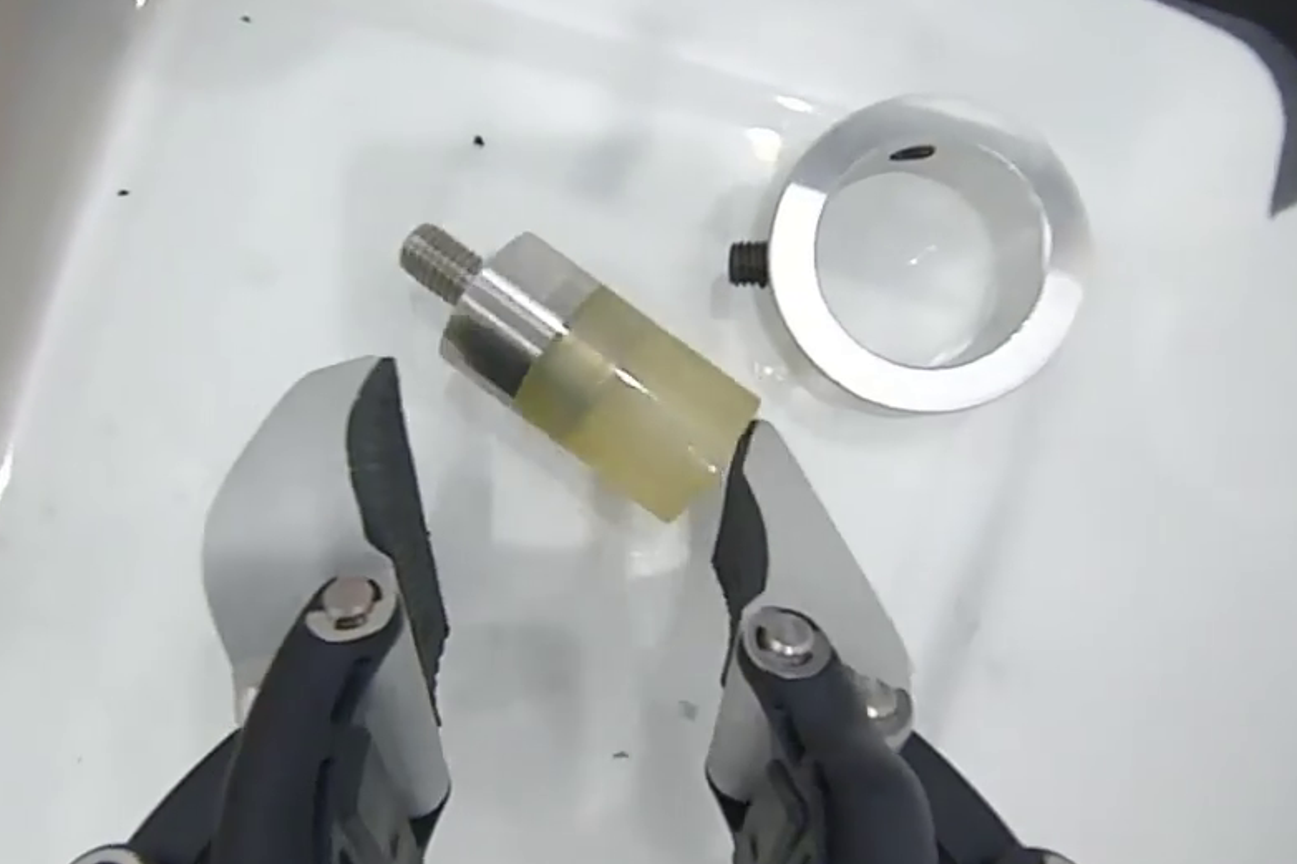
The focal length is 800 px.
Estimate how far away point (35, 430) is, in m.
0.141
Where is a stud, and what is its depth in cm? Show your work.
Pixel: (589, 377)
Endpoints: (521, 417), (611, 292)
Span in pixels = √((611 − 521)² + (417 − 292)²) = 154 px
Actual span ≈ 2.4 cm
Distance = focal length × actual span / span in pixels = 800 × 2.4 / 154 = 12.5 cm
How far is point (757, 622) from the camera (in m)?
0.092
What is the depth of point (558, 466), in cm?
13.9
